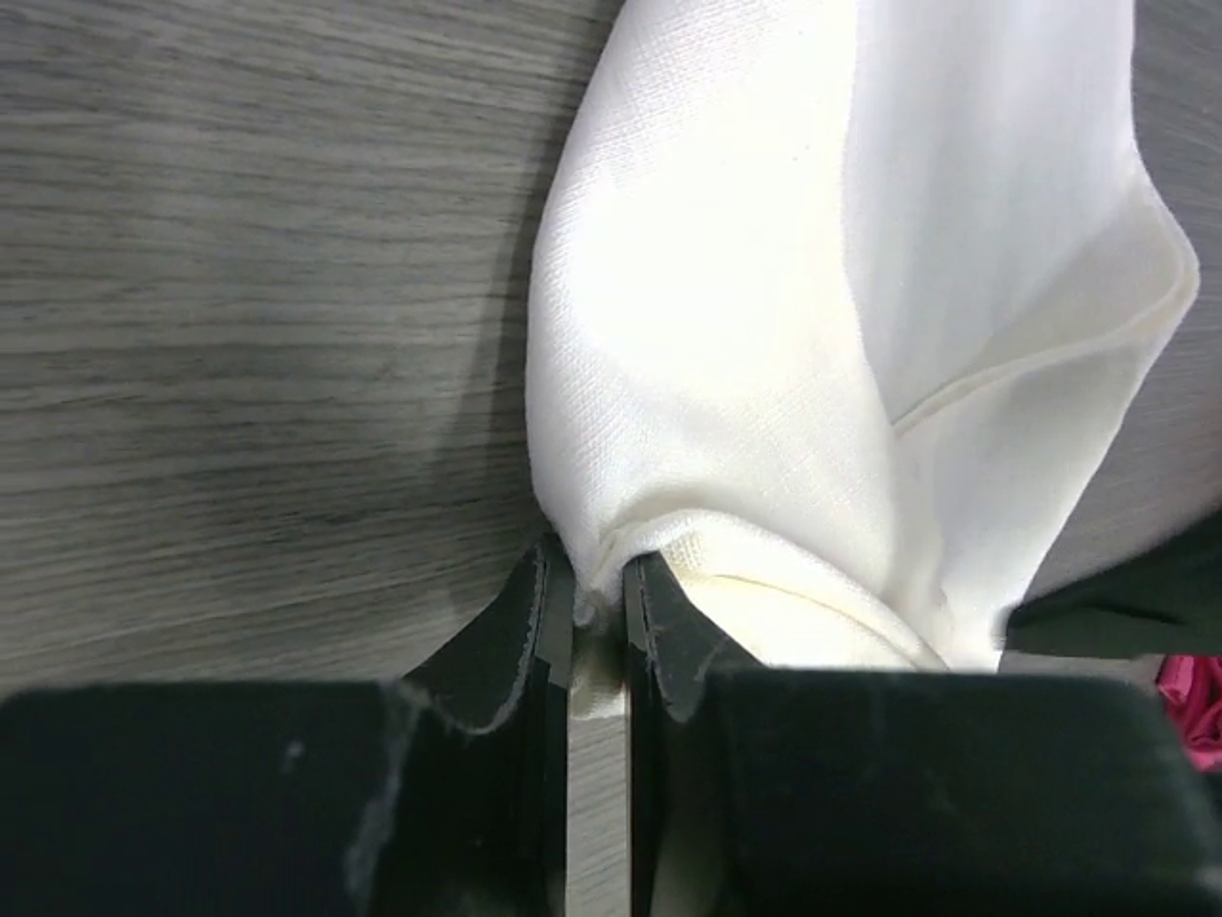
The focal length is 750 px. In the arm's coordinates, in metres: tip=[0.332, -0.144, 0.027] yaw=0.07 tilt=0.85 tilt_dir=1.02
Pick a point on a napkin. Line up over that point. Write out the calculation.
Napkin: pixel (802, 325)
Spot straight below the gripper: (557, 534)
Offset right in the image ≈ 0.069 m
Offset up in the image ≈ 0.043 m
Image right, in the arm's axes = (cos(yaw), sin(yaw)) = (cos(0.07), sin(0.07)) = (0.998, 0.070)
Image up, in the arm's axes = (-sin(yaw), cos(yaw)) = (-0.070, 0.998)
Move = offset right * image right + offset up * image up = 0.069 * (0.998, 0.070) + 0.043 * (-0.070, 0.998) = (0.066, 0.048) m
Target = tip + move = (0.332, -0.144) + (0.066, 0.048) = (0.398, -0.096) m
Length of the move = sqrt(0.066^2 + 0.048^2) = 0.082 m
Lined up before the move (within 0.02 m)? 0.082 >= 0.02, so no
